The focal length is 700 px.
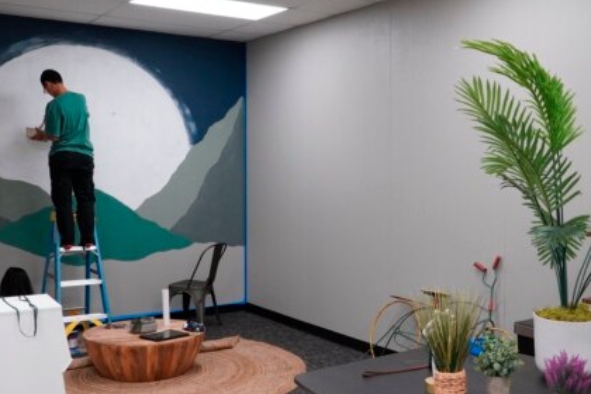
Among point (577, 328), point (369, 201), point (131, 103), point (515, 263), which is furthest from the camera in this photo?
point (131, 103)

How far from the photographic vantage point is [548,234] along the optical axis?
2.64m

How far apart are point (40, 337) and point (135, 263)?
425 centimetres

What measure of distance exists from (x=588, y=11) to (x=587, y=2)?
0.06 metres

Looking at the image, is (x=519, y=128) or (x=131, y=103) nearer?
(x=519, y=128)

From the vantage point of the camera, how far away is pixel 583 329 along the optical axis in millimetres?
2421

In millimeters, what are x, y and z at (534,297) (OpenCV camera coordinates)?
(1493, 631, 4234)

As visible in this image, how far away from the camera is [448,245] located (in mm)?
4857

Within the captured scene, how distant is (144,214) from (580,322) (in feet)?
16.8

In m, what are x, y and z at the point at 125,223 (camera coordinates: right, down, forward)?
(-1.60, 0.25, 6.80)

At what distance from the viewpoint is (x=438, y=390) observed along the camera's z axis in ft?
7.54

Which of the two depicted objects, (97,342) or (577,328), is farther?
(97,342)

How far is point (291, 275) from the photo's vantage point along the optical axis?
6671mm

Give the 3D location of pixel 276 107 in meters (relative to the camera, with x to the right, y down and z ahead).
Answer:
(-0.18, -0.87, 6.86)

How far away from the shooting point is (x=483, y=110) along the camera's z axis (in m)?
2.86

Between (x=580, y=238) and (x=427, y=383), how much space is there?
863mm

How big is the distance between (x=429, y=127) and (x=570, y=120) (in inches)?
78.5

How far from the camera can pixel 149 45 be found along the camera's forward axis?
689 cm

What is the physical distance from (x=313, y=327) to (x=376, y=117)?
80.9 inches

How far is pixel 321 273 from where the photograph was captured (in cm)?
622

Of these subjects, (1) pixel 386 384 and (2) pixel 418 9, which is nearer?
(1) pixel 386 384

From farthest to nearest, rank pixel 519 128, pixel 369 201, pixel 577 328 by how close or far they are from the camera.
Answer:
1. pixel 369 201
2. pixel 519 128
3. pixel 577 328

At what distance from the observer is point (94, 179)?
663 cm
